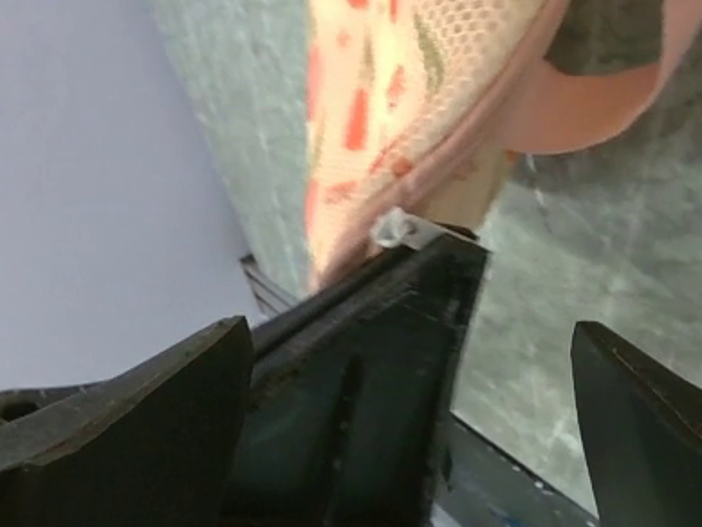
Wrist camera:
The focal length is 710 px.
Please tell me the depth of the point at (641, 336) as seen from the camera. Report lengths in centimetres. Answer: Depth: 25.2 cm.
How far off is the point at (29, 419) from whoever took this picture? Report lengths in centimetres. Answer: 9.8 cm, roughly.
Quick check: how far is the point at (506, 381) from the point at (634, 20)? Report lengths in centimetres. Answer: Approximately 22.3 cm.
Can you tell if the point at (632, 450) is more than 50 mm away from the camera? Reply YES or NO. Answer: YES
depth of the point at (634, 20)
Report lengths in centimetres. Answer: The camera is 18.9 cm from the point at (634, 20).
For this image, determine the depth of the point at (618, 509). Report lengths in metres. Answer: Maybe 0.108 m.
